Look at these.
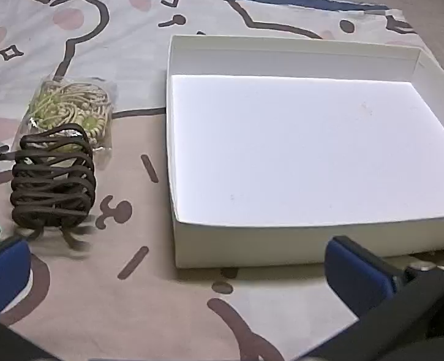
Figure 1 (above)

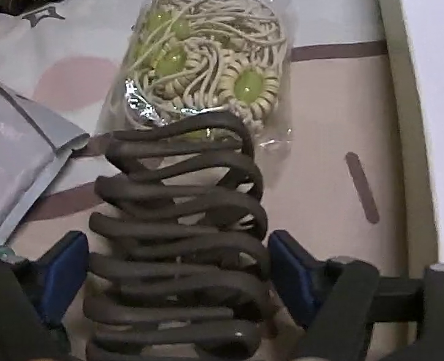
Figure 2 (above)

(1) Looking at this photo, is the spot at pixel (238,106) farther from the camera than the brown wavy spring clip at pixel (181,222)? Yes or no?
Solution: yes
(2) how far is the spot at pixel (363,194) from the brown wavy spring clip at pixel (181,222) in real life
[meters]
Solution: 0.097
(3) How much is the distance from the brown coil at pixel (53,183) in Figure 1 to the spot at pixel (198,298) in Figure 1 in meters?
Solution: 0.131
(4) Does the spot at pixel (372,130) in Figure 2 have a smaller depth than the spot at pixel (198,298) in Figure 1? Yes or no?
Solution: yes
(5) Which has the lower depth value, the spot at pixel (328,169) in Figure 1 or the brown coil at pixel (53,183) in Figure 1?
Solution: brown coil at pixel (53,183) in Figure 1
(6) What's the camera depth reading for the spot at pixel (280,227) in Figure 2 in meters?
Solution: 0.192
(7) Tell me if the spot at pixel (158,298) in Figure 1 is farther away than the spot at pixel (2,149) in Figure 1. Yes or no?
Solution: no
